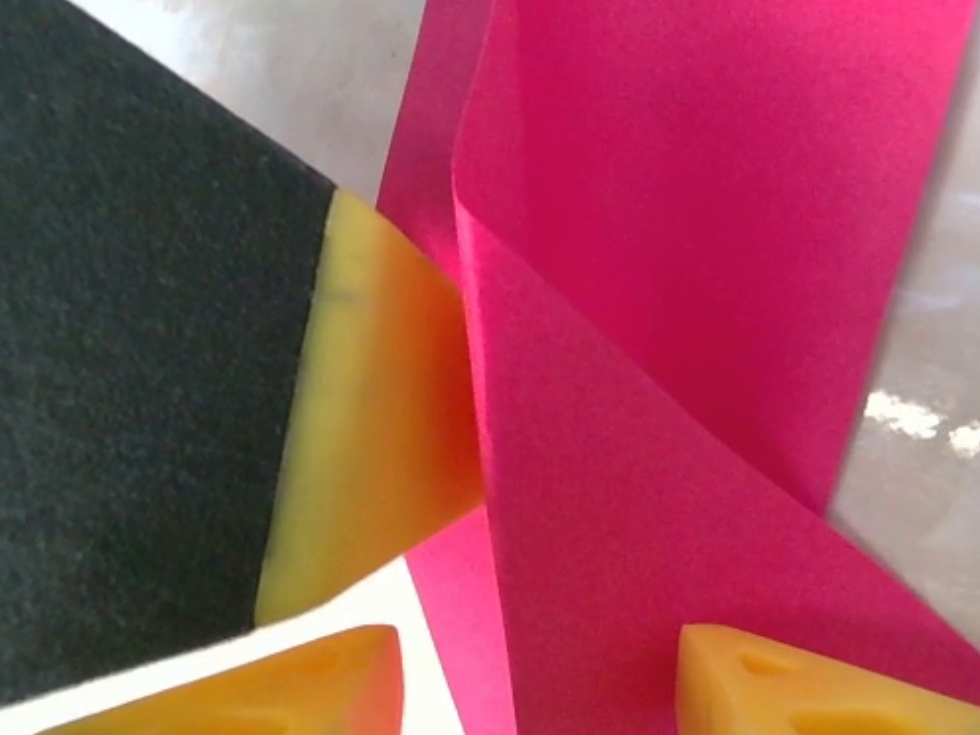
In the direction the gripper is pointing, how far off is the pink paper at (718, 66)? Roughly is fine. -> approximately 5 centimeters
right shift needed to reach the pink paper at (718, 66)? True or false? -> true
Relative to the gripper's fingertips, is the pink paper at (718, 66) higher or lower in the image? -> higher
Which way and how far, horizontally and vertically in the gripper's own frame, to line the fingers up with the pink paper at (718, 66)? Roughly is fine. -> right by 2 centimeters, then up by 6 centimeters
